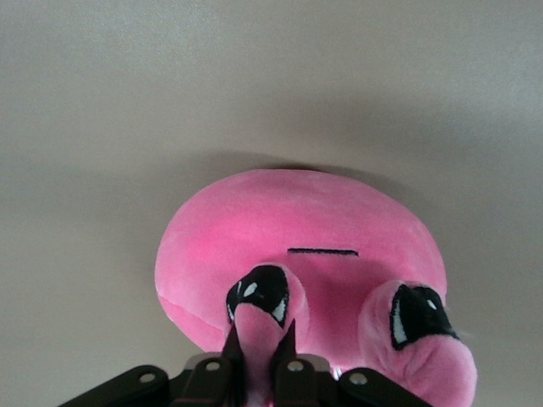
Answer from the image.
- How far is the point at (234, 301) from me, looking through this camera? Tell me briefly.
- The point at (234, 301) lies at roughly 0.149m from the camera.
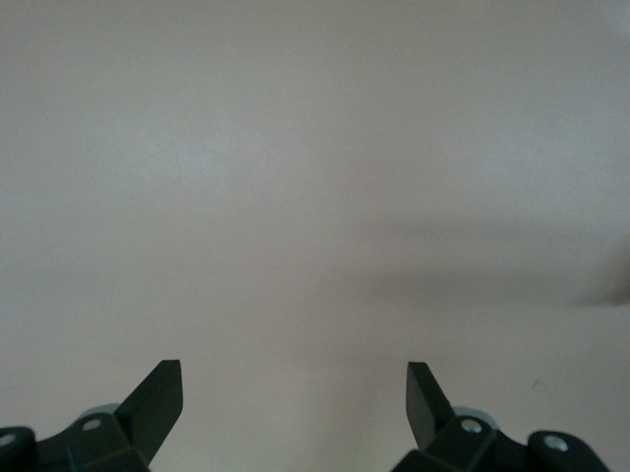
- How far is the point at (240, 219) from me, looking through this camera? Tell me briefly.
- The point at (240, 219) lies at roughly 0.626m from the camera.
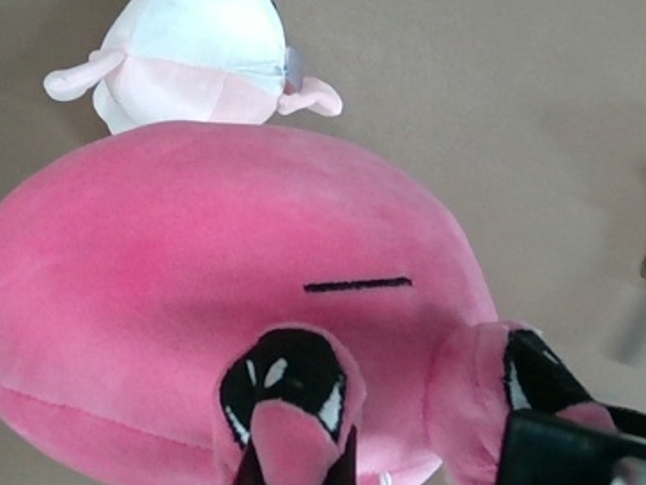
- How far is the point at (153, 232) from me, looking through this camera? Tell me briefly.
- The point at (153, 232) lies at roughly 0.191m from the camera.
